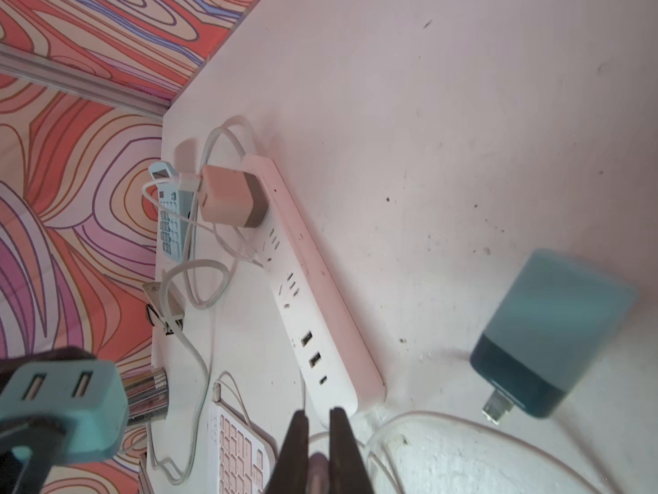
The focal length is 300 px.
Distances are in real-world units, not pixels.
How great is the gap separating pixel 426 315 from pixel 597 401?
0.072 metres

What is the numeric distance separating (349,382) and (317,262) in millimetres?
84

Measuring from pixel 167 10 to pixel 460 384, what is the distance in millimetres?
533

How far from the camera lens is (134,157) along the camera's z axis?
65.1cm

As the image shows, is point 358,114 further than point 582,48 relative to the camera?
Yes

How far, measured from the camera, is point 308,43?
263 millimetres

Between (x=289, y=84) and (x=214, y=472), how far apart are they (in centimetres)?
41.1

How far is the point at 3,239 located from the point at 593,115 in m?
0.792

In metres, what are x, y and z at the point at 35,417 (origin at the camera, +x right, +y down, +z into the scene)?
(-0.128, 0.070, 0.127)

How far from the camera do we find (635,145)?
0.110 m

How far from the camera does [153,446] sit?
59.0cm

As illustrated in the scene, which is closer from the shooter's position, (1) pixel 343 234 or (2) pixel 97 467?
(1) pixel 343 234

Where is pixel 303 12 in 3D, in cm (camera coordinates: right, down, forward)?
(-2.3, -19.4, 27.1)

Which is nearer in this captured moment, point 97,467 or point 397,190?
point 397,190

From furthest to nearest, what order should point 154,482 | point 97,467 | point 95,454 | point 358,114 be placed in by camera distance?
point 97,467 > point 154,482 > point 358,114 > point 95,454

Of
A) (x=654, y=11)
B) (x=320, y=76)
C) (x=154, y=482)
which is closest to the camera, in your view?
(x=654, y=11)

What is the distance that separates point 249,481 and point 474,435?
0.240 m

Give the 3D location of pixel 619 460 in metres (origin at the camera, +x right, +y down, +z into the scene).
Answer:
(0.103, 0.071, 0.108)

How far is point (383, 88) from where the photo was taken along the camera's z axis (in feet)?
0.649

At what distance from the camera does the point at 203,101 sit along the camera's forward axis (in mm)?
462

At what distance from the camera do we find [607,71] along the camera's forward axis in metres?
0.117

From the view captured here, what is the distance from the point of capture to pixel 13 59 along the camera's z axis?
512 mm

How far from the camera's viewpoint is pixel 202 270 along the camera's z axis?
0.430m
